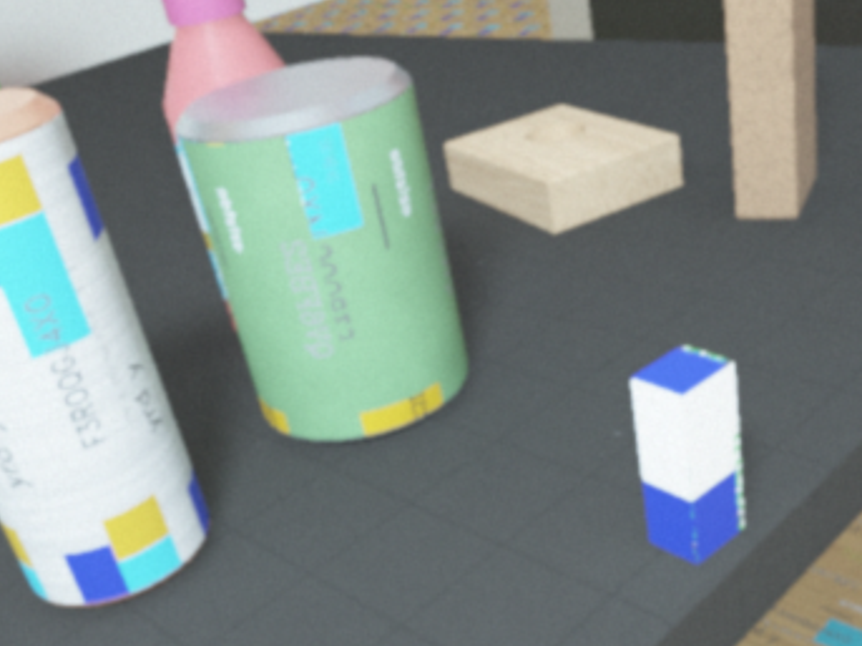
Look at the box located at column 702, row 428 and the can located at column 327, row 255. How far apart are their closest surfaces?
about 4.0 inches
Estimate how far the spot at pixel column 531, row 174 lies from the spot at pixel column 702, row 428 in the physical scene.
about 10.2 inches
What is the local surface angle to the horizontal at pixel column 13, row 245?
about 90°
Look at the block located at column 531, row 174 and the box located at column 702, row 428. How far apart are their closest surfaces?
about 8.8 inches
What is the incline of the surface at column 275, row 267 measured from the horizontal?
about 90°
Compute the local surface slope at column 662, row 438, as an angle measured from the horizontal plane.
about 90°
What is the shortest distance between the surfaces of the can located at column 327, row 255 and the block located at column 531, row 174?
about 4.3 inches
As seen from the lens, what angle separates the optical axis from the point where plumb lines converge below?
about 65°
